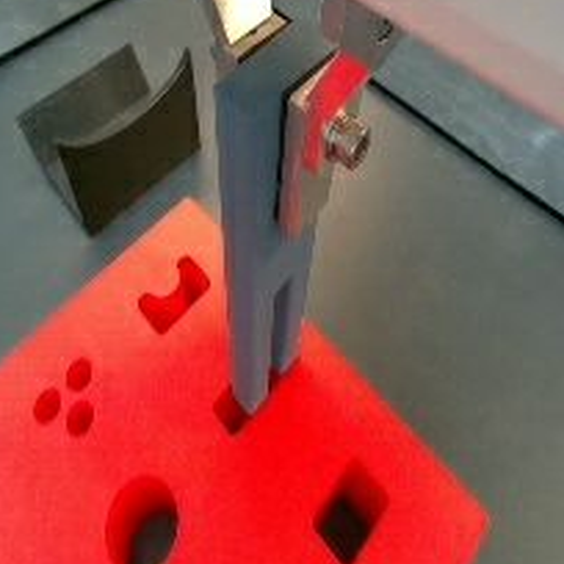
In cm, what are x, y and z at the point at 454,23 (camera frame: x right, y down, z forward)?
(2.6, -2.9, 6.7)

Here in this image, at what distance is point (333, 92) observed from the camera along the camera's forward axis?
113 millimetres

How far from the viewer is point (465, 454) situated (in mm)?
283

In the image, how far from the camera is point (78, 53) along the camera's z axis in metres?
0.457

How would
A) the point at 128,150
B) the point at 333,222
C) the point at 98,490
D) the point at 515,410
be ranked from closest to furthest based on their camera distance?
the point at 98,490 < the point at 515,410 < the point at 128,150 < the point at 333,222

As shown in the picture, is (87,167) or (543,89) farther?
(87,167)

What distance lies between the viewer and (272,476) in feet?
0.724

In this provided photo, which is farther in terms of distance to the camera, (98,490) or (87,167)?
(87,167)

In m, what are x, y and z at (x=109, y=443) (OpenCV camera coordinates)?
(-0.091, 0.064, 0.223)

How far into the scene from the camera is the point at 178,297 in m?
0.273

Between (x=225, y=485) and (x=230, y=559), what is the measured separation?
26mm

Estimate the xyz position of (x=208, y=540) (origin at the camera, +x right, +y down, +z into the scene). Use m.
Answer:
(-0.035, 0.093, 0.205)

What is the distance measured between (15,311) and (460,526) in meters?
0.312

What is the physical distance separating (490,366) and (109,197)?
302 millimetres

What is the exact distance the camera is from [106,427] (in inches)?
8.91

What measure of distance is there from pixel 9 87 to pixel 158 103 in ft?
0.705

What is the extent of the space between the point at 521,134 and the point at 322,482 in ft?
0.976

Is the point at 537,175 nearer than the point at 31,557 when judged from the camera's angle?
No

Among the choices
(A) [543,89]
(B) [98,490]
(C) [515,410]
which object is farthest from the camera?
(C) [515,410]

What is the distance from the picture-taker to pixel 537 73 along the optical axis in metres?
0.064

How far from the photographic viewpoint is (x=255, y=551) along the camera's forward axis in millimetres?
205

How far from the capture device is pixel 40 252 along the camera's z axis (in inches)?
13.28

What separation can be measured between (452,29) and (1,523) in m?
0.242
